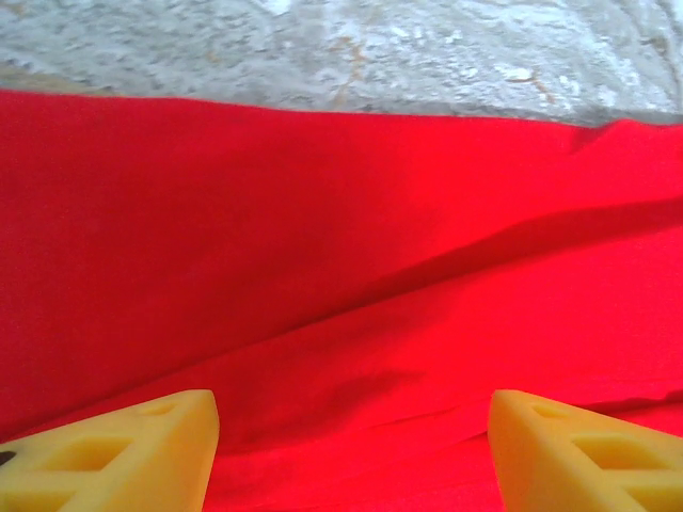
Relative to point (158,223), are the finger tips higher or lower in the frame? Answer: lower
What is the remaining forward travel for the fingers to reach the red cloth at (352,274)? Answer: ~0.041 m
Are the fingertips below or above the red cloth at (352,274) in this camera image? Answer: below
